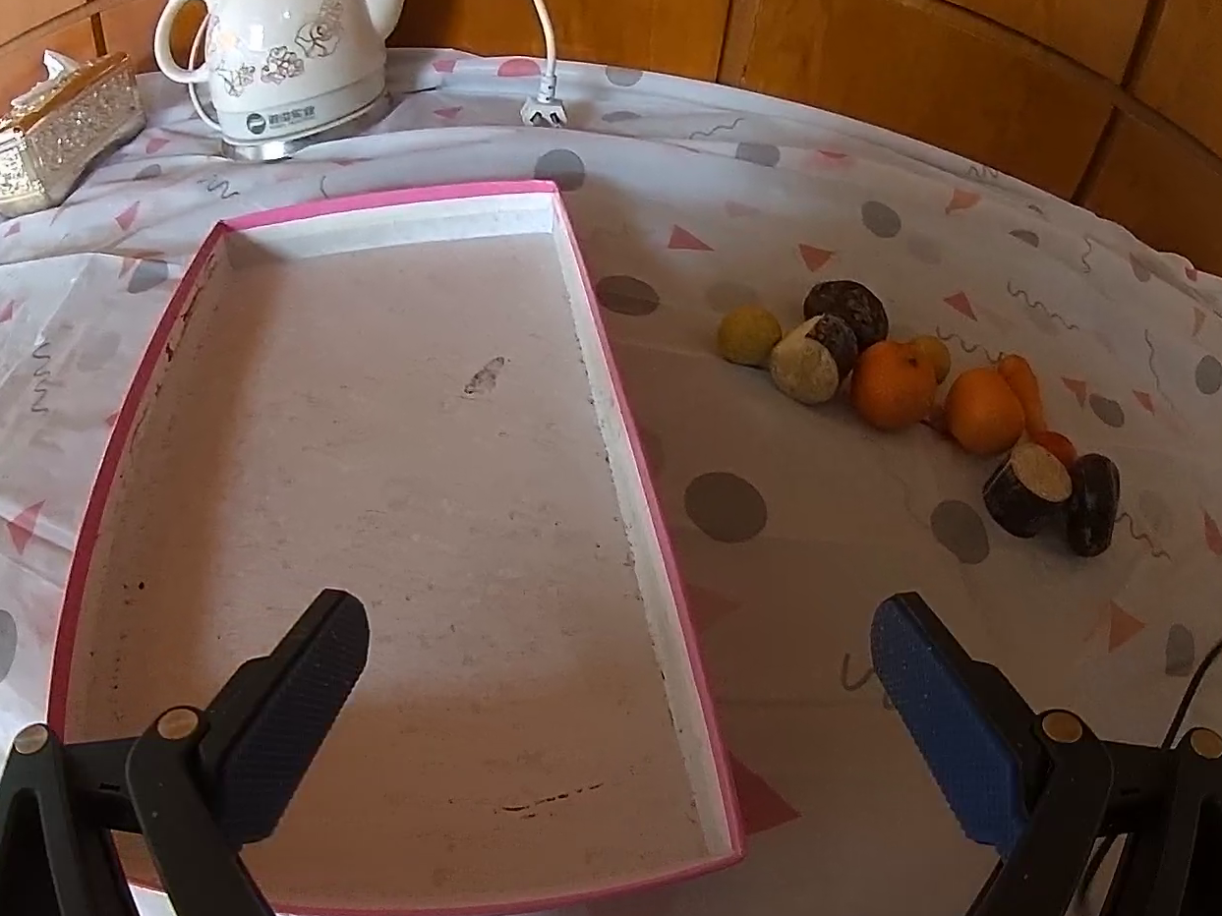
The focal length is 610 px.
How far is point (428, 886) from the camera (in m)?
0.12
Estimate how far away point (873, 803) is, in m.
0.14
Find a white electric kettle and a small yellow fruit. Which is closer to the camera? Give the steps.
White electric kettle: at (292, 62), depth ≈ 32.7 cm
Small yellow fruit: at (746, 337), depth ≈ 25.5 cm
Comparison: 25.5 < 32.7
Closer: small yellow fruit
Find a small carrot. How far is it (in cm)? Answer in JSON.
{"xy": [1014, 364], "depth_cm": 27.7}
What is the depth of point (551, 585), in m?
0.18
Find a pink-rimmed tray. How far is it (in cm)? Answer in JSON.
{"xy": [375, 394], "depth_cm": 22.4}
